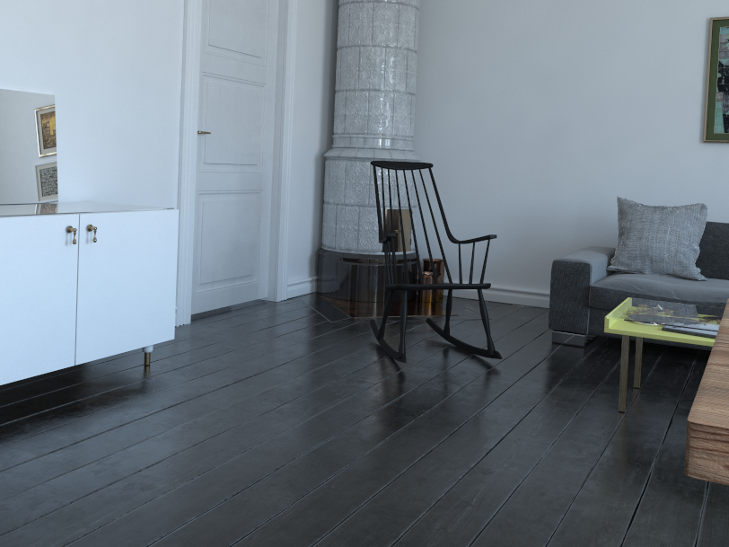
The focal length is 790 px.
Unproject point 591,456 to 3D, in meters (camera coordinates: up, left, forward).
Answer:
(-0.63, -0.79, 2.82)

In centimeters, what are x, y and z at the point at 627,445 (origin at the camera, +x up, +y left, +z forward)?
(-62, -95, 295)

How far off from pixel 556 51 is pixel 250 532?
4.37m

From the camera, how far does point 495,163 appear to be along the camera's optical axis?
581 centimetres

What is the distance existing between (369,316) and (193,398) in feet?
6.56

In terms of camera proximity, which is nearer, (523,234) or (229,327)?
(229,327)

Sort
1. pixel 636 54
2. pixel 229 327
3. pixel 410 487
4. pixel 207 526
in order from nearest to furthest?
pixel 207 526 < pixel 410 487 < pixel 229 327 < pixel 636 54

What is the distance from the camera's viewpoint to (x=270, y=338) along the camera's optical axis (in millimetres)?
4409

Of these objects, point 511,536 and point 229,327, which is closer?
point 511,536

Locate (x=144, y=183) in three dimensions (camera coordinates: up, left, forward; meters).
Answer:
(0.49, 1.19, 4.25)

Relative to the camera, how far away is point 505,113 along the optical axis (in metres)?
5.73

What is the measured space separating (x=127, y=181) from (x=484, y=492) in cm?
258

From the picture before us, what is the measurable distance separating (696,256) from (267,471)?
3187mm

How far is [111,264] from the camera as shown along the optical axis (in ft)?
11.0

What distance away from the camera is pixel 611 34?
533 cm

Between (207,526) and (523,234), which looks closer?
(207,526)

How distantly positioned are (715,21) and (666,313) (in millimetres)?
5322

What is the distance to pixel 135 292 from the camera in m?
3.49

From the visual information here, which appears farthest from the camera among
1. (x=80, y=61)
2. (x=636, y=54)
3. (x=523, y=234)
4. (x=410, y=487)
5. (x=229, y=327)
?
(x=523, y=234)

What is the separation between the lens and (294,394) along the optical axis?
11.1 feet

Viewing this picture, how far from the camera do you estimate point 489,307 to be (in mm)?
5676

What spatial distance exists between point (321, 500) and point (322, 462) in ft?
0.97

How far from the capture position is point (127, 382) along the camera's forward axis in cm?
346
